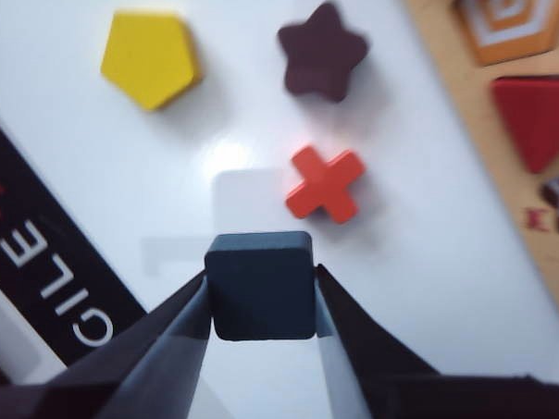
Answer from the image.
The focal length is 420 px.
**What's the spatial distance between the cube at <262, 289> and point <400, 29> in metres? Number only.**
0.111

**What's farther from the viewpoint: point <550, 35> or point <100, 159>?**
point <100, 159>

